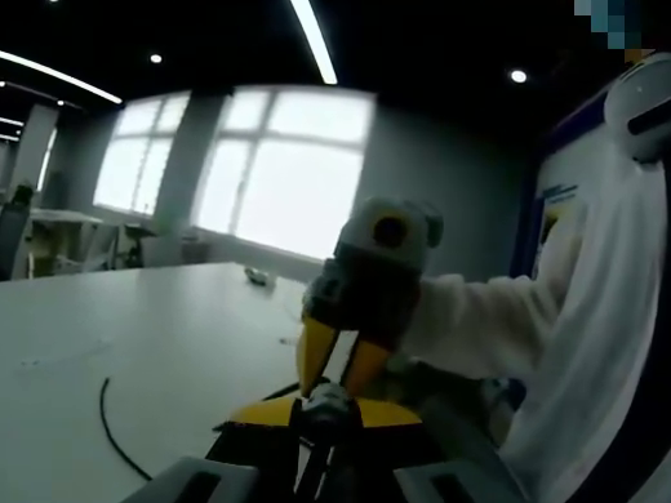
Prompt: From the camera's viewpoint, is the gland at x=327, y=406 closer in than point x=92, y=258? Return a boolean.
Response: true

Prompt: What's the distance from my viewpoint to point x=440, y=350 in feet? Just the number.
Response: 1.0

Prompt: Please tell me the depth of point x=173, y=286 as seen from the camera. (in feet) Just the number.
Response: 3.6

